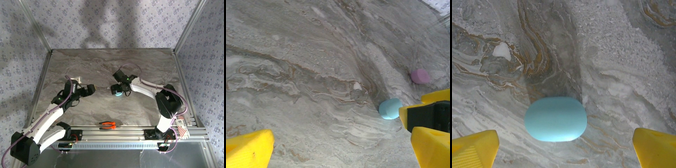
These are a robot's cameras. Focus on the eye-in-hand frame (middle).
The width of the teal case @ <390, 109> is 5.2 cm.
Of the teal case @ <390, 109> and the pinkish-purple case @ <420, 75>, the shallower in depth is the teal case.
